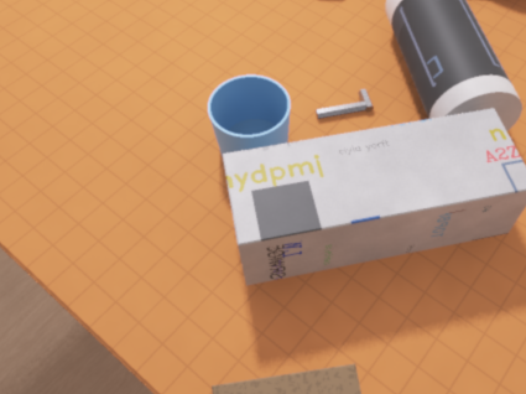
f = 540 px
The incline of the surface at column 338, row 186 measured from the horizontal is 0°.
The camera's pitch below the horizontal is 57°.
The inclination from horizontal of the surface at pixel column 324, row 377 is 1°.
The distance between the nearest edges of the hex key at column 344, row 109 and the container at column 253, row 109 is 3cm.
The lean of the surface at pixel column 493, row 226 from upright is 0°.
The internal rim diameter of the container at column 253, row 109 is 5cm.
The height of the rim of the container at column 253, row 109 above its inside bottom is 4cm.
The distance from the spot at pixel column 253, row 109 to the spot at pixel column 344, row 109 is 7cm.
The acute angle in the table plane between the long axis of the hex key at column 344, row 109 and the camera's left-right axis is 11°.
